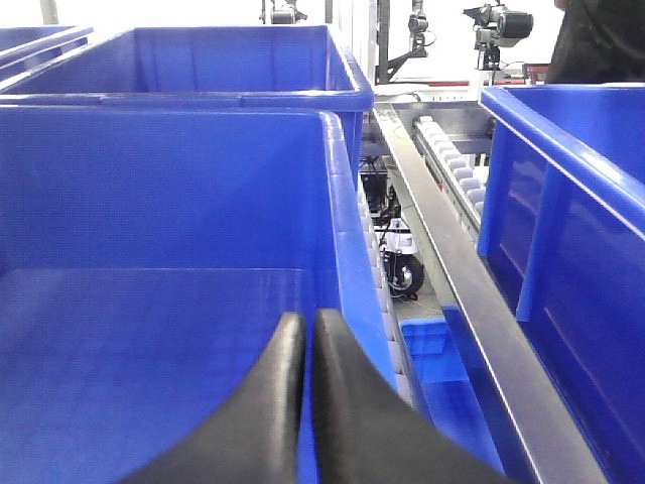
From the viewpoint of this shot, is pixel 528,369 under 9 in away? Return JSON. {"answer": false}
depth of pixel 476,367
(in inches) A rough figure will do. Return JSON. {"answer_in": 14}
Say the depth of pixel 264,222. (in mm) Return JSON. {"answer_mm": 462}
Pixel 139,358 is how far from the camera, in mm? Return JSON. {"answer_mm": 383}
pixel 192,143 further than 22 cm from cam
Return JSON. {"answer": true}
